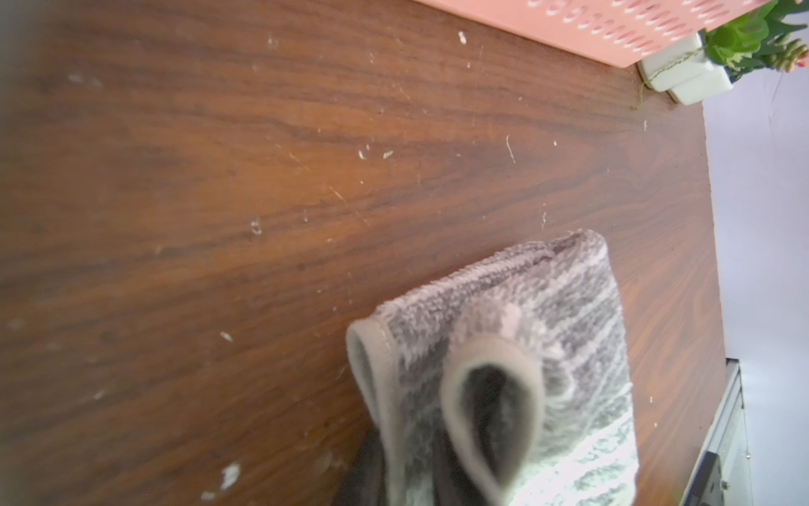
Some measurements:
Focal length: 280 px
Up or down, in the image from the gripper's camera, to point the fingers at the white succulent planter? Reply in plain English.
Shift up.

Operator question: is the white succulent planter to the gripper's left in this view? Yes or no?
no

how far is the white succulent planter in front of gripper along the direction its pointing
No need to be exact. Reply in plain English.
The white succulent planter is 221 millimetres ahead.

